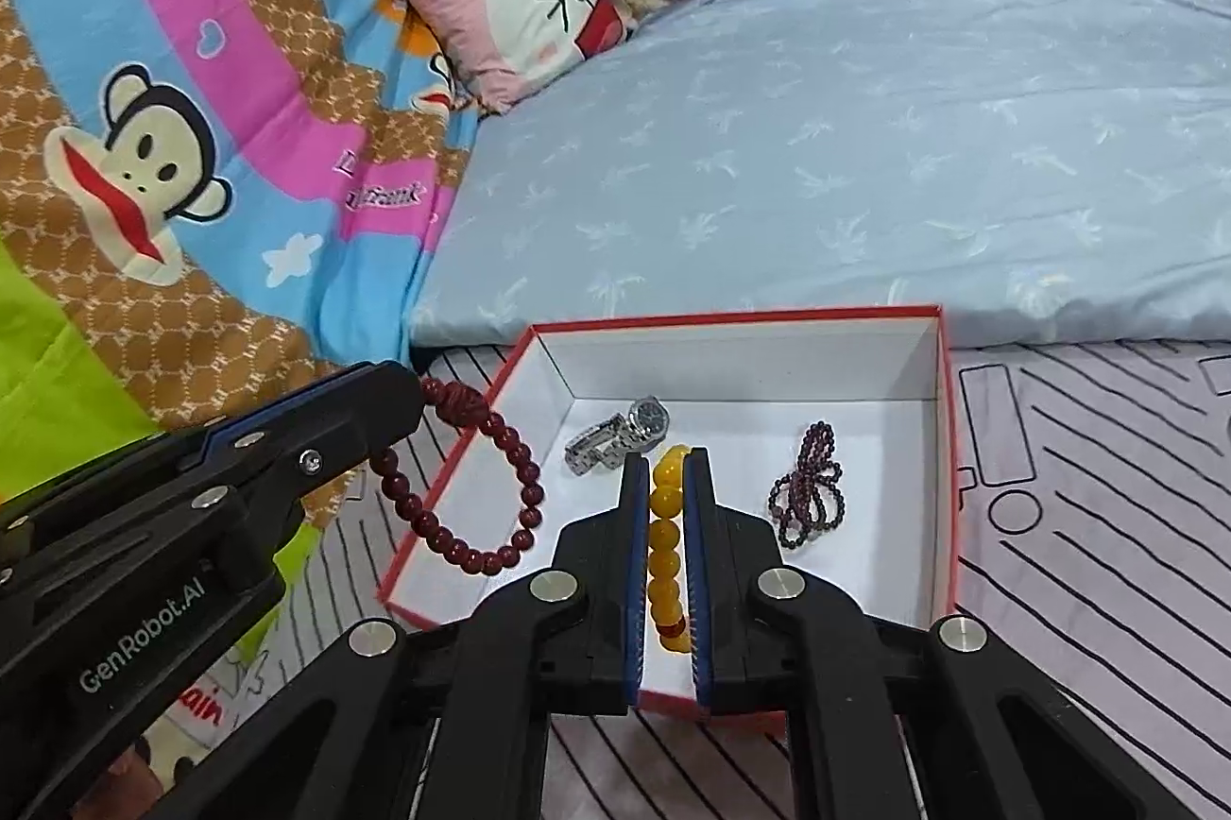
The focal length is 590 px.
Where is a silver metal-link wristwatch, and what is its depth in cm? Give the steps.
Location: (623, 435)
Edges: (568, 468), (667, 412)
Span in pixels = sqrt((667 - 568)**2 + (468 - 412)**2) = 114 px
Physical span ~ 6.5 cm
Depth = focal length * physical span / span in pixels = 590 * 6.5 / 114 = 33.6 cm
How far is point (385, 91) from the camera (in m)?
0.656
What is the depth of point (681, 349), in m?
0.314
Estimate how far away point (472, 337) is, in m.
0.425
